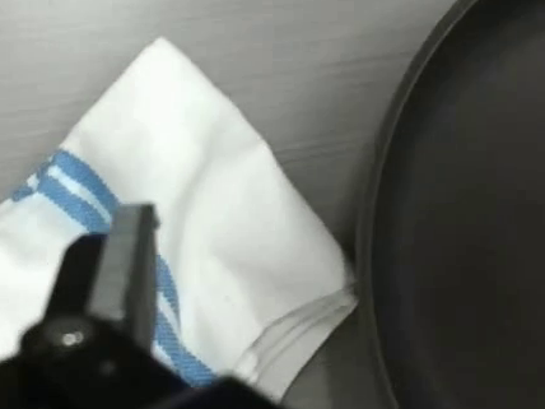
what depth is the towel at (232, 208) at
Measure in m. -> Approximately 0.42m
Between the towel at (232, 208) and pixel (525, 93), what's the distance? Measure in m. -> Approximately 0.15m
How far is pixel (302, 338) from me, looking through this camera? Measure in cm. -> Approximately 43cm
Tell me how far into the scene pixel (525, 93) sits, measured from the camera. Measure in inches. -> Approximately 17in
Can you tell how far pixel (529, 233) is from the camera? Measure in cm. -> Approximately 45cm
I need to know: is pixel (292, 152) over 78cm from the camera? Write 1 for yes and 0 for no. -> 0
